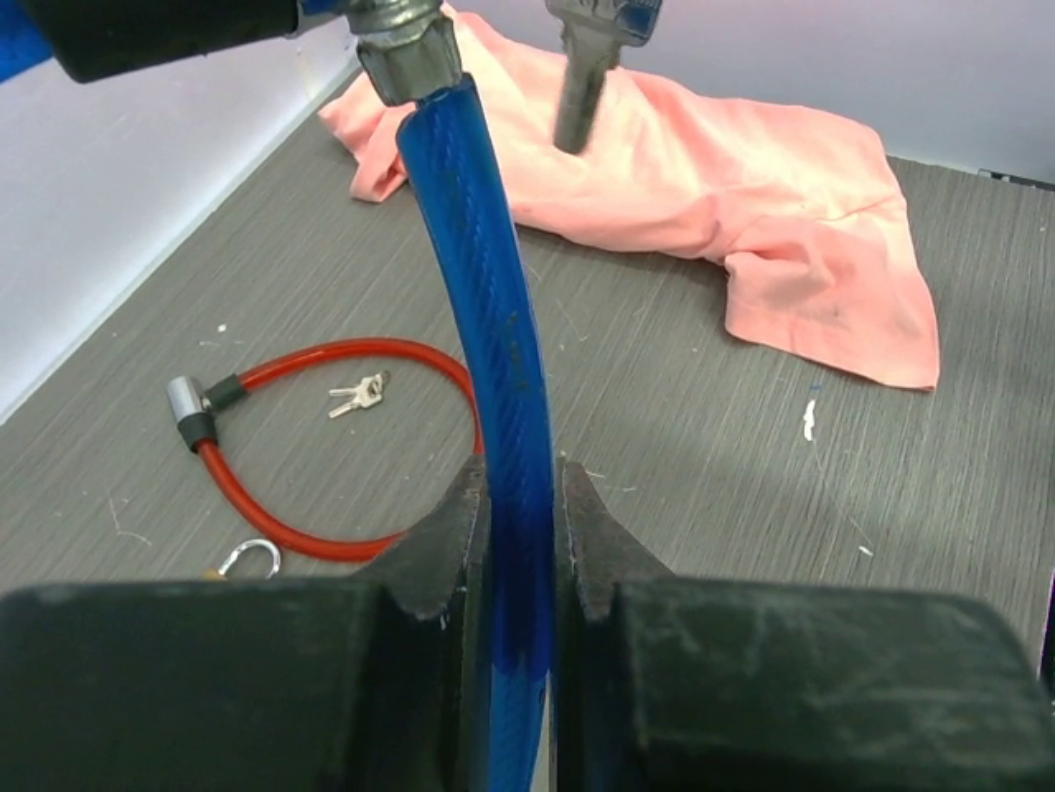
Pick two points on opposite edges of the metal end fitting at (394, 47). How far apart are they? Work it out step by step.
True span ≈ 1.2 cm
Edge pixels: (359, 58), (452, 30)
Span in the image = √((452 − 359)² + (58 − 30)²) = 97 px
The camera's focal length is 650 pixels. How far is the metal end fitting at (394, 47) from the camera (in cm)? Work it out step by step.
Depth = focal length × true span / span in the image = 650 × 1.2 / 97 = 8.0 cm
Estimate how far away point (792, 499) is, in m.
0.407
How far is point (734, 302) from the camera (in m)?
0.457
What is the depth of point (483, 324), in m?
0.095
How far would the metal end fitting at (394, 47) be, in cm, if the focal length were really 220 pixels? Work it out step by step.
Depth = focal length × true span / span in the image = 220 × 1.2 / 97 = 2.7 cm
